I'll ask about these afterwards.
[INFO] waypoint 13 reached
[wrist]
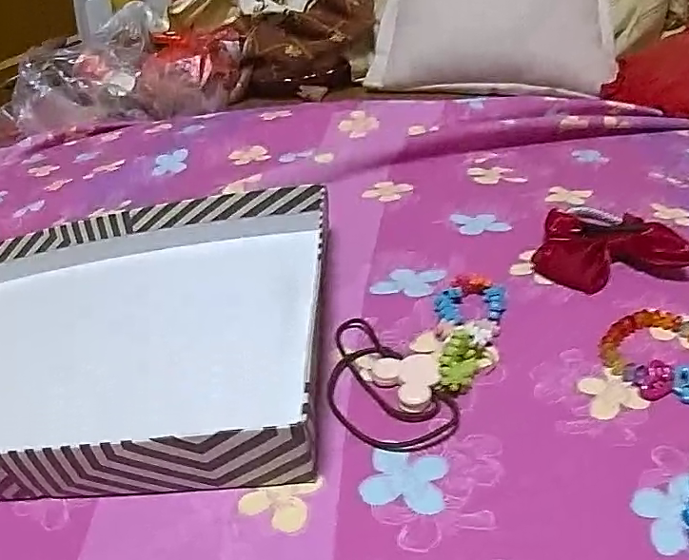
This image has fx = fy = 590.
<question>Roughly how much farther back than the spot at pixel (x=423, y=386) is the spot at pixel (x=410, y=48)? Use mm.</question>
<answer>639</answer>
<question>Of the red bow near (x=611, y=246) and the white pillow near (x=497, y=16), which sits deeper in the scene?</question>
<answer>white pillow</answer>
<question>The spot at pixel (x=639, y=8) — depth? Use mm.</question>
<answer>907</answer>
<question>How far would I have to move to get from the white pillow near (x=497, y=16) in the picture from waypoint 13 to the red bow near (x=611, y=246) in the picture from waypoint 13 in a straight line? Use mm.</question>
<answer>675</answer>
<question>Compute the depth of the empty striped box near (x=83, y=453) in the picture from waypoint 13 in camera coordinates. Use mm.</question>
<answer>220</answer>
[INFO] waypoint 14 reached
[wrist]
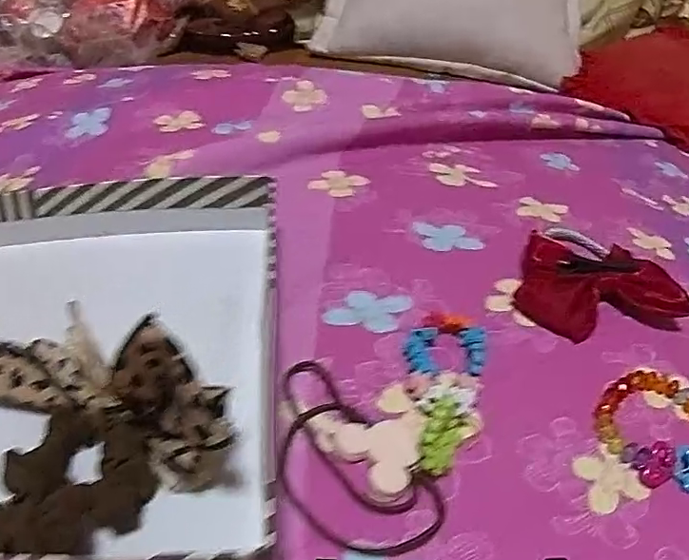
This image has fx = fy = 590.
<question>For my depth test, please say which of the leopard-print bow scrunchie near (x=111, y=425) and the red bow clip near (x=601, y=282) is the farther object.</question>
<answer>red bow clip</answer>
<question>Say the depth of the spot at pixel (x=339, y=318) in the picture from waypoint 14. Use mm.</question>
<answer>292</answer>
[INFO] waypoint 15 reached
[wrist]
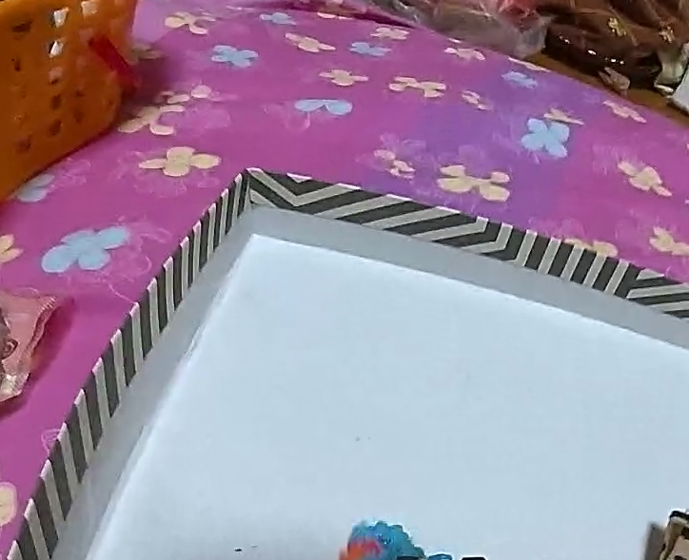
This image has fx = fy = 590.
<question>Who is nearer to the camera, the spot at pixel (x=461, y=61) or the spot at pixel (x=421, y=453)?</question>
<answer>spot at pixel (x=421, y=453)</answer>
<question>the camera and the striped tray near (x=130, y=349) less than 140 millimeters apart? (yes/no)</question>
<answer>no</answer>
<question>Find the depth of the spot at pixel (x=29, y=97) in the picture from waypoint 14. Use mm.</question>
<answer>591</answer>
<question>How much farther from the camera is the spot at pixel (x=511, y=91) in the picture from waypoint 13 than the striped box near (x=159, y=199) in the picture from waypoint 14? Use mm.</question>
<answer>544</answer>
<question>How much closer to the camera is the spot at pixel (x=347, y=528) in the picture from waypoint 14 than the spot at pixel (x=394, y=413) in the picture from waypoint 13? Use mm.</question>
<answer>65</answer>
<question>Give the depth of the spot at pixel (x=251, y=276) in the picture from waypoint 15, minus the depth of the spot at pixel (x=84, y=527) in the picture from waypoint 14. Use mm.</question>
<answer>81</answer>
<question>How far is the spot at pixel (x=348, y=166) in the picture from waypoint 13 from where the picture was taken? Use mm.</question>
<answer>501</answer>
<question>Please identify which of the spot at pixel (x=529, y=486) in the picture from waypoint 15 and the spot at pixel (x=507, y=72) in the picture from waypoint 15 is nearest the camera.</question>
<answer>spot at pixel (x=529, y=486) in the picture from waypoint 15</answer>
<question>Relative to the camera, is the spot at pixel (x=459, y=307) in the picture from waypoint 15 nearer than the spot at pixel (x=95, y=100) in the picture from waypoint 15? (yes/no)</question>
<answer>yes</answer>
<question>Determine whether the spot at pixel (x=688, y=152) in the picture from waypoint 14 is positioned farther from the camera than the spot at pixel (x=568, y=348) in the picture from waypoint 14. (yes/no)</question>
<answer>yes</answer>
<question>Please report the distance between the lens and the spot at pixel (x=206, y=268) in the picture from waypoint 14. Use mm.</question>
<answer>314</answer>
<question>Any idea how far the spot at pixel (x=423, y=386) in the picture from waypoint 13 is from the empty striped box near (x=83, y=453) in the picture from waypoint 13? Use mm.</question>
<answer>157</answer>
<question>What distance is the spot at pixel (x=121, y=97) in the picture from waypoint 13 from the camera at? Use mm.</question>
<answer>941</answer>
